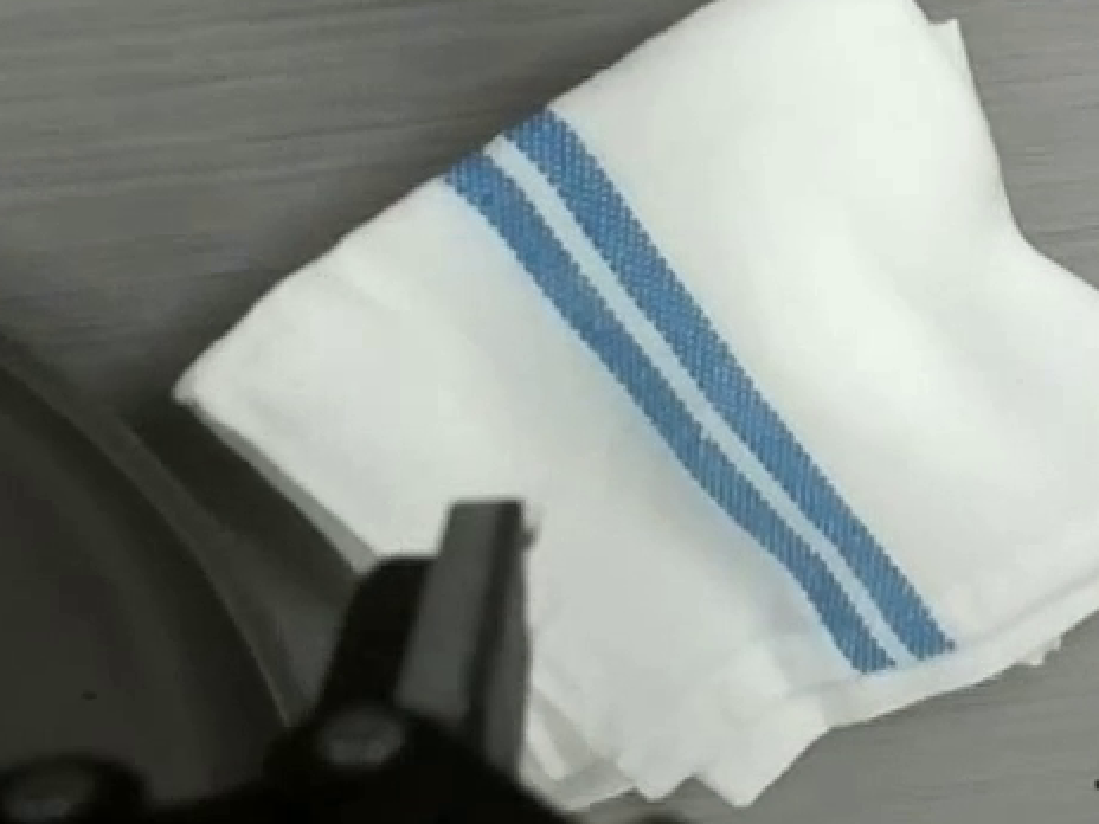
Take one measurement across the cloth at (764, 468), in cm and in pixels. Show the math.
Physical span ~ 15.2 cm
Edge pixels: (506, 132), (936, 692)
Span in pixels = sqrt((936 - 506)**2 + (692 - 132)**2) = 706 px
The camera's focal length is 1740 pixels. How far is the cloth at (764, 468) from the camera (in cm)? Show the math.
Depth = focal length * physical span / span in pixels = 1740 * 15.2 / 706 = 37.5 cm
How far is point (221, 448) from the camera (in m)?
0.374
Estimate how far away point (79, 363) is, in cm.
36.4
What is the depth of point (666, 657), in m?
0.389
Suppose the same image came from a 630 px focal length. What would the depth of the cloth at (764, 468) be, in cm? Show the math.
Depth = focal length * physical span / span in pixels = 630 * 15.2 / 706 = 13.6 cm
